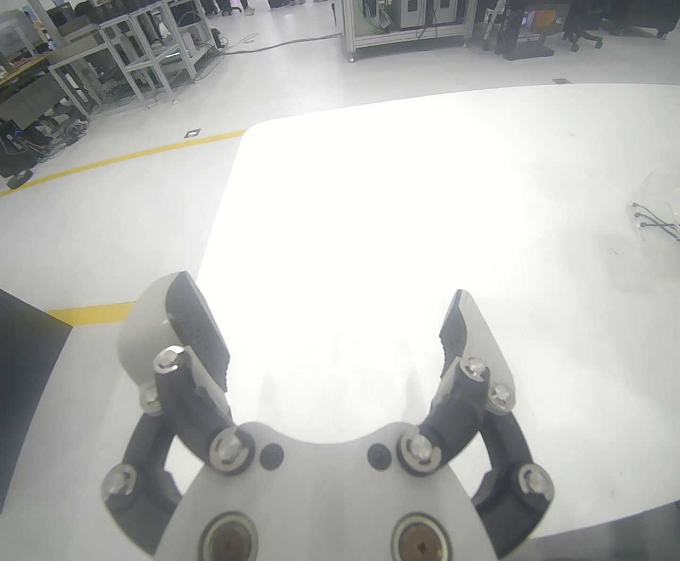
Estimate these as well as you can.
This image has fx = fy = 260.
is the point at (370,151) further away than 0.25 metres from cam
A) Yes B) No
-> A)
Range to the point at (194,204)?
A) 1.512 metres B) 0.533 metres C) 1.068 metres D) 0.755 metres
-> A)
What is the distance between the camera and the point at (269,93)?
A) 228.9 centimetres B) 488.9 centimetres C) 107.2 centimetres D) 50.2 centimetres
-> A)
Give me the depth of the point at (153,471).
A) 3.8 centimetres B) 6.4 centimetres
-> B)
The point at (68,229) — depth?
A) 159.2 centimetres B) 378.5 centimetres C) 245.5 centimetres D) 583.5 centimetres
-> A)
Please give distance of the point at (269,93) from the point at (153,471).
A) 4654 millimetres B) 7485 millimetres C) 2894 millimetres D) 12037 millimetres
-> C)
